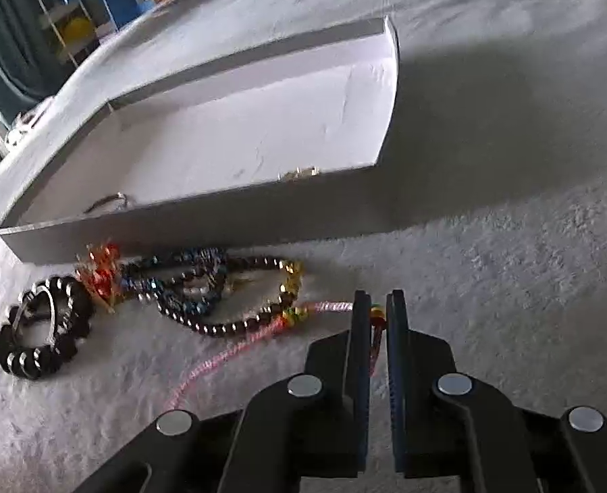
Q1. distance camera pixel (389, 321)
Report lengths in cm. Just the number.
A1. 10.7

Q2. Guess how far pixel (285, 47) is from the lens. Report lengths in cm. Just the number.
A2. 30.8

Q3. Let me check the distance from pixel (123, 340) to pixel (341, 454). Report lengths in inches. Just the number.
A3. 6.0

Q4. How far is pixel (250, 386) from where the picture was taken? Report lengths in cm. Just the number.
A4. 14.8

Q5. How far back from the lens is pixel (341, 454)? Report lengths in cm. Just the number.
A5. 6.8

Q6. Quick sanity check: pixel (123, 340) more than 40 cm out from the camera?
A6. no

